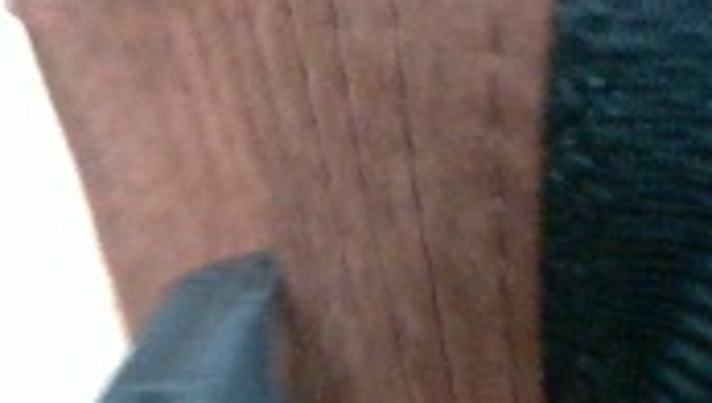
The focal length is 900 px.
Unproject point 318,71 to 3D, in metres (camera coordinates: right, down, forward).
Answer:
(-0.004, -0.013, 0.094)

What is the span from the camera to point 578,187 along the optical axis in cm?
7.5

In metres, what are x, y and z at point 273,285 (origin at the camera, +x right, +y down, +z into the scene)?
(-0.009, 0.009, 0.098)

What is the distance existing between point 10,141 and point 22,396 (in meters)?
0.118

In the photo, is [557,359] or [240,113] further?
[240,113]

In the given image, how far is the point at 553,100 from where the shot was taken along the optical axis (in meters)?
0.075

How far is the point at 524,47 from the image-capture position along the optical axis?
7.7cm

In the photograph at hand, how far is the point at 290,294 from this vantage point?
0.100 m

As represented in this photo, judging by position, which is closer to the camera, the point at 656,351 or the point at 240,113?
the point at 656,351

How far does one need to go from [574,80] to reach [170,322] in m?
0.046

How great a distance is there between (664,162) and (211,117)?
5.5cm

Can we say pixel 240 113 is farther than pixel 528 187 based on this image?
Yes

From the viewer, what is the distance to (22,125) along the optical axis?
35.2 centimetres

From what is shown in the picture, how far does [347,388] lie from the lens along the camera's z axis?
97 millimetres

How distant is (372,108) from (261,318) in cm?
2.4

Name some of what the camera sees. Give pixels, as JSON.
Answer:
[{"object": "brown brim", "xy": [393, 113]}]

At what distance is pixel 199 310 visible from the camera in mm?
93

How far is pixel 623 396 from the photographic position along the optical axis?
0.074m
